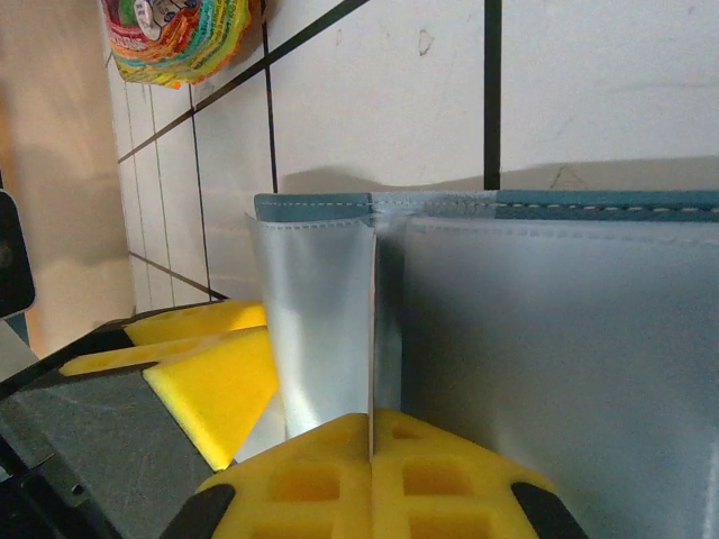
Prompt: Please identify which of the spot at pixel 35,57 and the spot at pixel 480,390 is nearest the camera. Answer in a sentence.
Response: Measured from the camera, the closer of the spot at pixel 35,57 and the spot at pixel 480,390 is the spot at pixel 480,390.

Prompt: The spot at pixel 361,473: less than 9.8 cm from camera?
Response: Yes

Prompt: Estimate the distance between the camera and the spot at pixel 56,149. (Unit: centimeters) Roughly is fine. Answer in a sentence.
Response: Measured from the camera, the spot at pixel 56,149 is 53 cm away.

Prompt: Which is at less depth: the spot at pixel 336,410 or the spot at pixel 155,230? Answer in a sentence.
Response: Looking at the spot at pixel 336,410 and the spot at pixel 155,230, the camera sits closer to the spot at pixel 336,410.

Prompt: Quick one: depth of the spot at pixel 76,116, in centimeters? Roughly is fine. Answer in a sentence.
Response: The range from the camera to the spot at pixel 76,116 is 53 cm.

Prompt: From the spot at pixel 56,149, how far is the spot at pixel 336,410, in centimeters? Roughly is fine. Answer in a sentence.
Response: Between the spot at pixel 56,149 and the spot at pixel 336,410, the distance is 57 cm.

